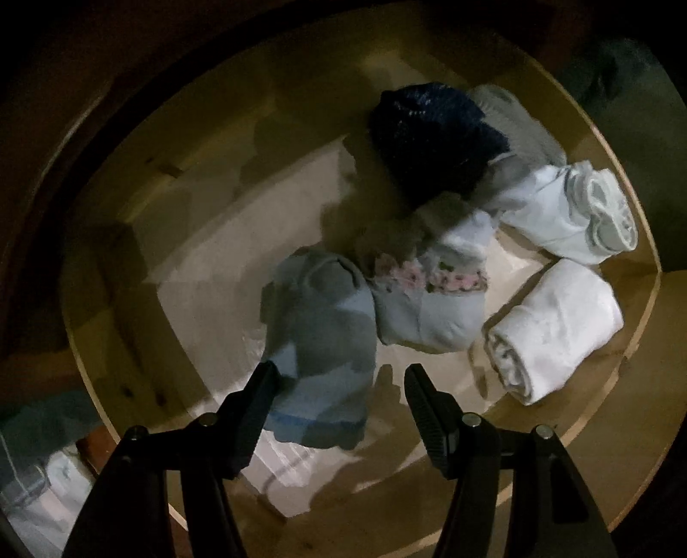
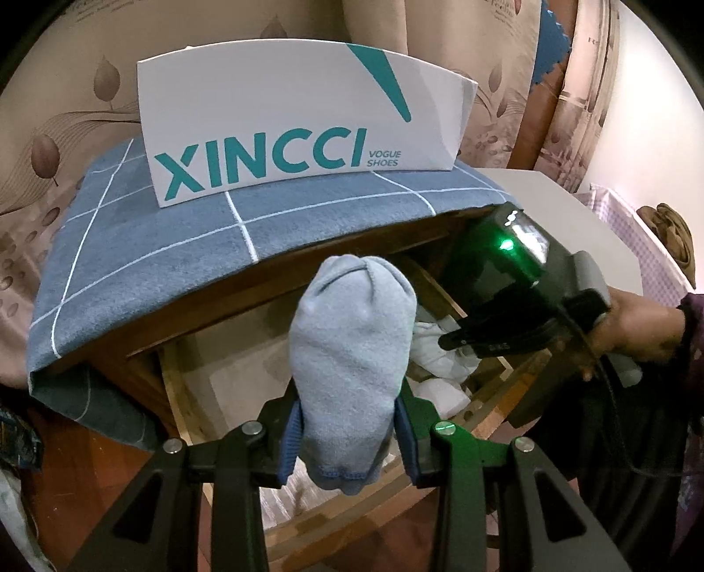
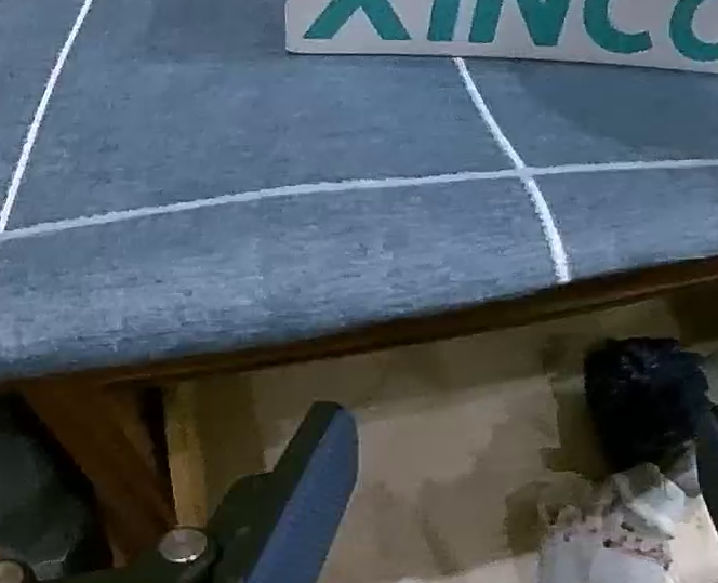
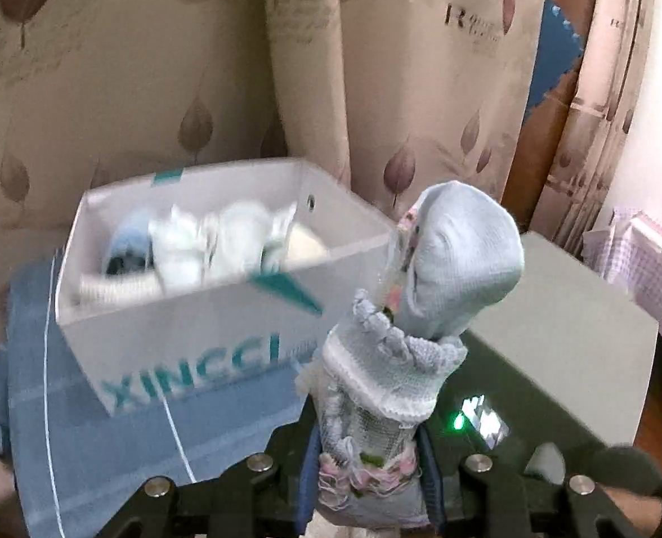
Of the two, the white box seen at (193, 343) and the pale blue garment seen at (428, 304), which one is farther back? It would be the white box.
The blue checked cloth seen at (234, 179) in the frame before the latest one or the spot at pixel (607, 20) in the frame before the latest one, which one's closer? The blue checked cloth seen at (234, 179) in the frame before the latest one is nearer.
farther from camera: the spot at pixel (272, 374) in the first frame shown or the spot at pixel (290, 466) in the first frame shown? The spot at pixel (290, 466) in the first frame shown is farther.
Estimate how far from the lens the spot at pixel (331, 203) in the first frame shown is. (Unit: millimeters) It's 162 millimetres away.
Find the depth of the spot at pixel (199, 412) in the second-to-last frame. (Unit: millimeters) Close to 381 millimetres.
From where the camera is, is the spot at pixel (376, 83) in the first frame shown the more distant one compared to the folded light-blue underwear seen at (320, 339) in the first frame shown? yes
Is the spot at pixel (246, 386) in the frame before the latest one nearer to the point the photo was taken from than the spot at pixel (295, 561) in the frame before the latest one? no
